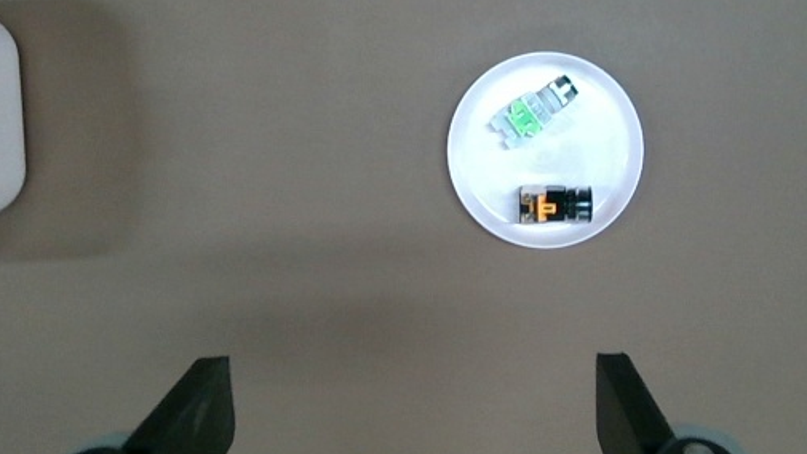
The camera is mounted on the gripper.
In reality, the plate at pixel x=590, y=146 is 18.5 cm wide.
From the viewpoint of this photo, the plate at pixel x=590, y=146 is 59.6 cm away.
